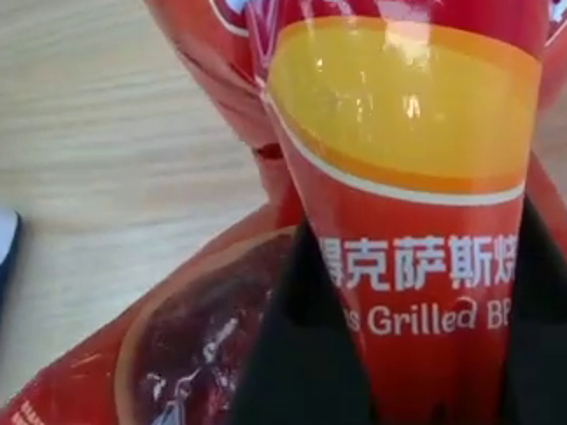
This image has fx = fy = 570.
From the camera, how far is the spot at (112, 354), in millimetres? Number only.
112
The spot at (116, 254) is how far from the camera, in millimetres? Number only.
266
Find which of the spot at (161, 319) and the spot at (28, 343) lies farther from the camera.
spot at (28, 343)
